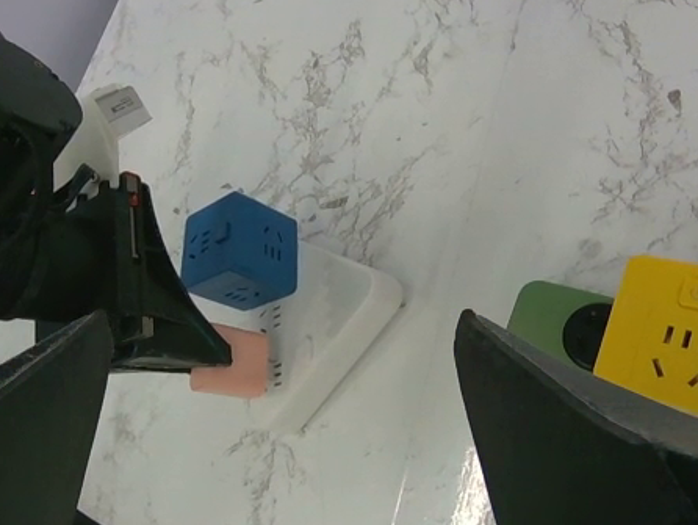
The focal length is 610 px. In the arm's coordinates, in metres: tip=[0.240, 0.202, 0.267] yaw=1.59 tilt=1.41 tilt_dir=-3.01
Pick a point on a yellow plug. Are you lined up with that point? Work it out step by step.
Yellow plug: at (695, 333)
Where the gripper would land if it went straight down: (546, 470)
Error right in the image ≈ 0.087 m
Error up in the image ≈ 0.031 m
Image right, in the arm's axes = (cos(yaw), sin(yaw)) = (cos(1.59), sin(1.59)) = (-0.019, 1.000)
Image up, in the arm's axes = (-sin(yaw), cos(yaw)) = (-1.000, -0.019)
Move = error right · image right + error up · image up = 0.087 · (-0.019, 1.000) + 0.031 · (-1.000, -0.019) = (-0.033, 0.086) m
Goal = tip + move = (0.240, 0.202) + (-0.033, 0.086) = (0.207, 0.288) m
Distance to move = √((-0.033)² + 0.086²) = 0.092 m
Lined up (within 0.02 m)? 0.092 ≥ 0.02, so no
